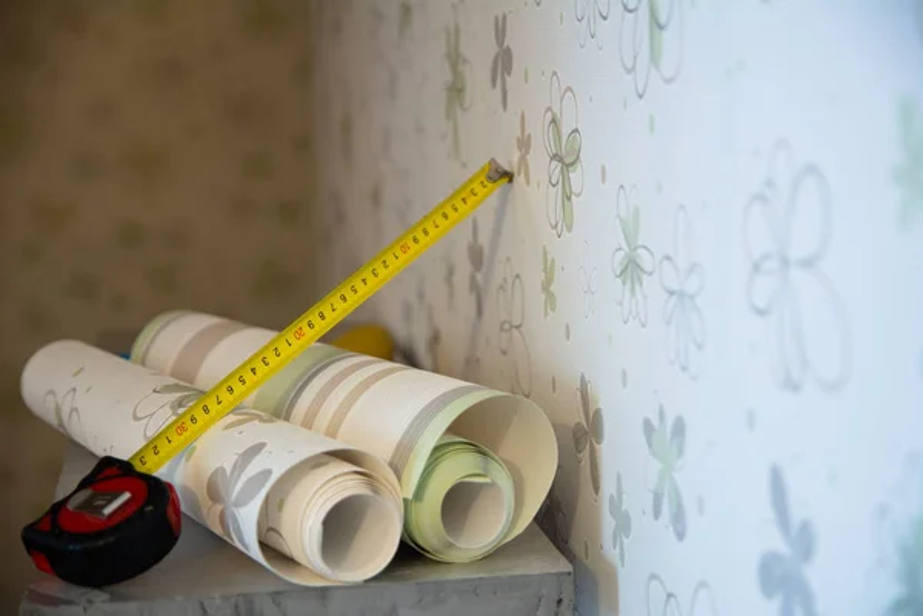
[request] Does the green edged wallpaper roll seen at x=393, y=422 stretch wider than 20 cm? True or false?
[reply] False
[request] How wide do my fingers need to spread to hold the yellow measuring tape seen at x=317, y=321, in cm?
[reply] Roughly 1.8 cm
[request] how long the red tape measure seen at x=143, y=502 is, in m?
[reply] Roughly 0.351 m
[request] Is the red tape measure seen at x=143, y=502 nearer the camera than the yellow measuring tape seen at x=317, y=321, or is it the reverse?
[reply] The red tape measure
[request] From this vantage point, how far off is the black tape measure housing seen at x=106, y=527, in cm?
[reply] Roughly 93.4 cm
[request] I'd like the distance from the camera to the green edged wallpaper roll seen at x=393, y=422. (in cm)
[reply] Roughly 102.7 cm
